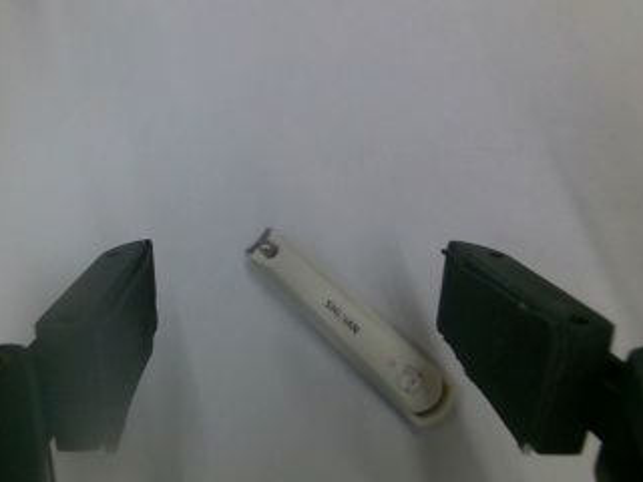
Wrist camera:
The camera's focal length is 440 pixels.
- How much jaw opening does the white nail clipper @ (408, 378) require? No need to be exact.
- 14 mm
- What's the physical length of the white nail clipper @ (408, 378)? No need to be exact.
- It comes to about 72 mm.
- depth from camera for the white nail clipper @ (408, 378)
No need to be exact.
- Approximately 120 mm.
